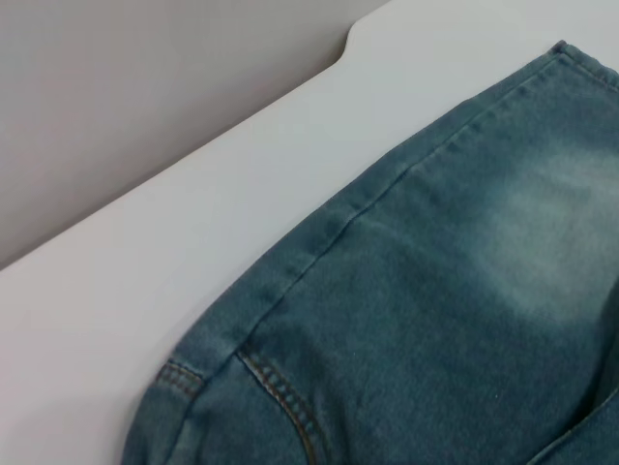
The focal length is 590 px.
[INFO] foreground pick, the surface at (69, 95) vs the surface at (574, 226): The surface at (69, 95)
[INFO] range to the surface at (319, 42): 44.8 centimetres
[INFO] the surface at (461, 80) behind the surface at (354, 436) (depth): 17.6 centimetres
